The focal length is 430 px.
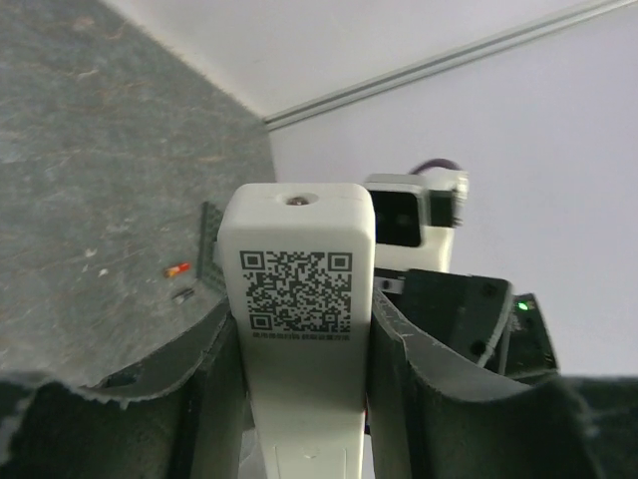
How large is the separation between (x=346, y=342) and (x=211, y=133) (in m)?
0.67

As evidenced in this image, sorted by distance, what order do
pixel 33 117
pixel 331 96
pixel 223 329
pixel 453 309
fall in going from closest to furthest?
1. pixel 223 329
2. pixel 453 309
3. pixel 33 117
4. pixel 331 96

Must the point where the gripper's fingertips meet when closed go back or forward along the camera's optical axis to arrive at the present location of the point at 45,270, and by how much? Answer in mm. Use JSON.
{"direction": "forward", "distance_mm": 234}

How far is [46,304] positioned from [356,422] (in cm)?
35.5

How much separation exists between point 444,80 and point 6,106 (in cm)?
77.0

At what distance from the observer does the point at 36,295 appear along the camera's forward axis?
37.0cm

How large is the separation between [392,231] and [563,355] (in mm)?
662

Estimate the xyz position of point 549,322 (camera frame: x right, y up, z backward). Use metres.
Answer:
(0.417, -0.151, -0.779)

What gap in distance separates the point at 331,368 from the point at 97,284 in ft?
1.28

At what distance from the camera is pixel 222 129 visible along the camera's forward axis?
763mm

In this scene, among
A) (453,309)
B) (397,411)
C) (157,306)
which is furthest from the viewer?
(157,306)

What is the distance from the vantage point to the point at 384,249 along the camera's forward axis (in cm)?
28.0

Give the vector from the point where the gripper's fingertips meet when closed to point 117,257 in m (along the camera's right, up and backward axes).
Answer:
(-0.217, -0.001, -0.317)

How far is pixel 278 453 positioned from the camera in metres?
0.14

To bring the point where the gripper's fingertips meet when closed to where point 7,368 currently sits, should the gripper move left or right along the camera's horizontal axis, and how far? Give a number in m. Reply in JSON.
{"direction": "left", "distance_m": 0.244}

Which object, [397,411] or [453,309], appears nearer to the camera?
[397,411]

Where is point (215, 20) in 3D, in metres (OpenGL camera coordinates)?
(-0.160, 0.337, -0.655)

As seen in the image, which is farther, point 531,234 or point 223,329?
point 531,234

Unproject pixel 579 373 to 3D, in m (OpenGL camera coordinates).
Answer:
(0.457, -0.235, -0.753)

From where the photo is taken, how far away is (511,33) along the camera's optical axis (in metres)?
0.83

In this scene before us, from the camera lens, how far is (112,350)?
1.418 ft

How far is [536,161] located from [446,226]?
25.68 inches

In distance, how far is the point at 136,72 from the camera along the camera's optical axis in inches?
22.37

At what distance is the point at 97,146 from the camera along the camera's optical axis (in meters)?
0.47

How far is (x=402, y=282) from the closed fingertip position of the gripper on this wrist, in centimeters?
12.5

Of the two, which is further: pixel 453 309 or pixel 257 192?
pixel 453 309

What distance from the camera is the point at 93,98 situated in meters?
0.48
